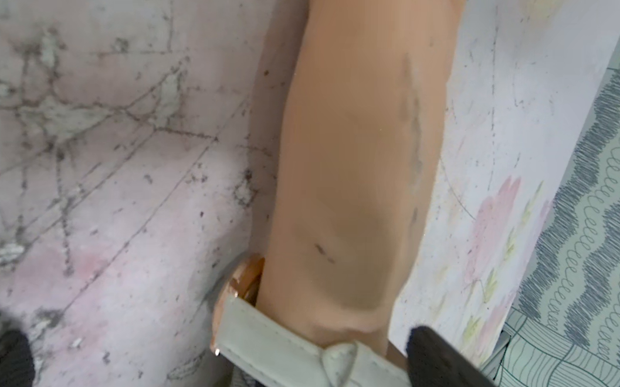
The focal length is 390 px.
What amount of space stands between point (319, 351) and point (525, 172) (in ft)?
1.185

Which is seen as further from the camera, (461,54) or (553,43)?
(553,43)

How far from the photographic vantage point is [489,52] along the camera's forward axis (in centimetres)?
24.5

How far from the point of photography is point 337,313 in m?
0.122

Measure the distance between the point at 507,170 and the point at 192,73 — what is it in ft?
1.076

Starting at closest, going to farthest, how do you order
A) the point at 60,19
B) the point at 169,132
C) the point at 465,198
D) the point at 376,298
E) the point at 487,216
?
the point at 60,19 → the point at 169,132 → the point at 376,298 → the point at 465,198 → the point at 487,216

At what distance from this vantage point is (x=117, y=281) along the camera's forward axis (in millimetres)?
101

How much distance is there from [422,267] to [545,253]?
1.553 feet

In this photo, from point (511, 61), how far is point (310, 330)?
232 mm

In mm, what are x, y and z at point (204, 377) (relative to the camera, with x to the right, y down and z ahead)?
(-39, 62, 149)

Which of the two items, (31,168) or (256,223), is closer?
(31,168)

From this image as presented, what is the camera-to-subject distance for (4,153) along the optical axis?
6.7 cm

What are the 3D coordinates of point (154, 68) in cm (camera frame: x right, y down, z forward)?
(-3.6, -2.7, 8.5)

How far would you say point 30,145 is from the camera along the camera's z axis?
7.0 cm

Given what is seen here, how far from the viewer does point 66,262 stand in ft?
0.287

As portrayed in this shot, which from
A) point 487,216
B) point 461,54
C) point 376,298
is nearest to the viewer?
point 376,298

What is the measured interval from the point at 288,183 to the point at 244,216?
0.086 feet

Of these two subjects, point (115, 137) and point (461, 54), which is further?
point (461, 54)

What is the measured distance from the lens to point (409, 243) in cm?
12.6

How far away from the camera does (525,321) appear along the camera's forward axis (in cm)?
71.1

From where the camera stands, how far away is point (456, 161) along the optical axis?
0.880ft

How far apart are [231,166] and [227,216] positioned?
1.6 cm

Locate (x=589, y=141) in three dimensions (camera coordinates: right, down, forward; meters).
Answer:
(0.373, -0.076, 0.644)
